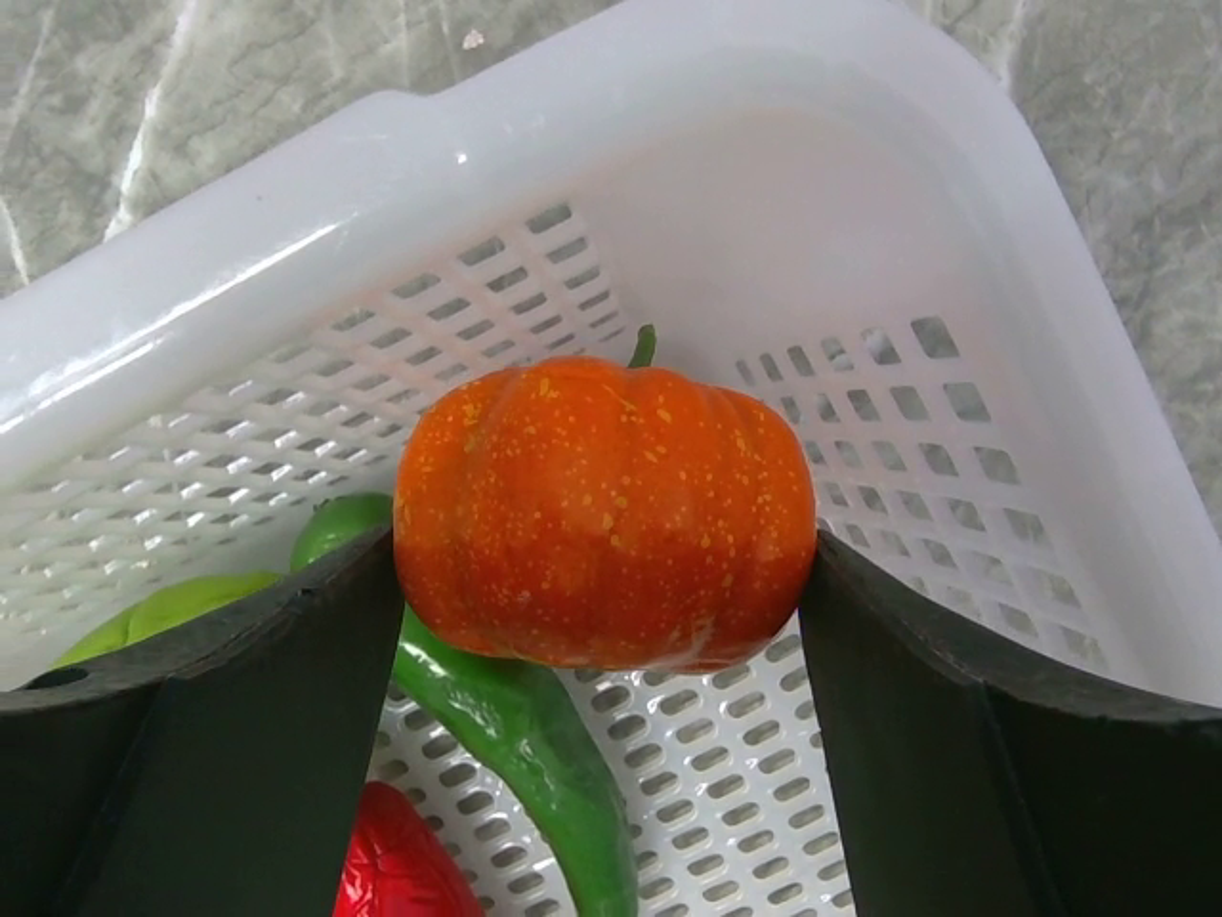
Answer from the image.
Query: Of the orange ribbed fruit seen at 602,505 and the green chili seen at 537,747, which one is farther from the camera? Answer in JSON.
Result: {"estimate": "green chili"}
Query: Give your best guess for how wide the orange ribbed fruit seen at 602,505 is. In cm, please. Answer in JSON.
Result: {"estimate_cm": 4.7}
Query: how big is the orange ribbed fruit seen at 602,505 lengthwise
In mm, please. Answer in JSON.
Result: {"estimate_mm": 67}
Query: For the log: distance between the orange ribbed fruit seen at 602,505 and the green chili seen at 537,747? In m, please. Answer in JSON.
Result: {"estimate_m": 0.092}
